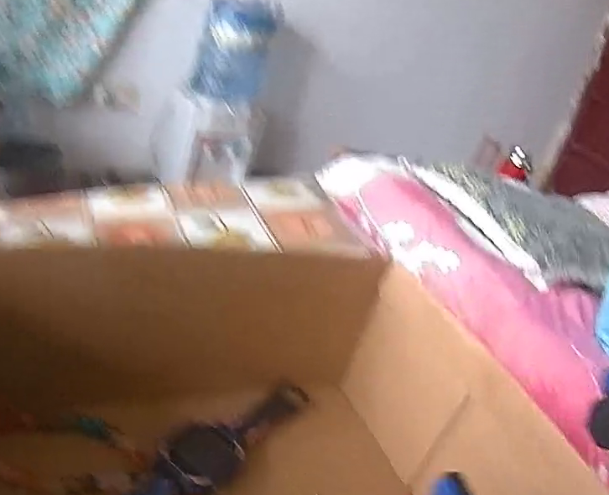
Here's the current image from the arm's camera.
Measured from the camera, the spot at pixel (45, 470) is 0.8 ft away.
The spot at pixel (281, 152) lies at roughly 7.1 ft from the camera.
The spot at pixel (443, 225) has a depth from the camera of 2.2 ft.
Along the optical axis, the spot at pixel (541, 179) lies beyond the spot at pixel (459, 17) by 2.6 ft.
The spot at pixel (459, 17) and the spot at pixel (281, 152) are 3.5 ft apart.
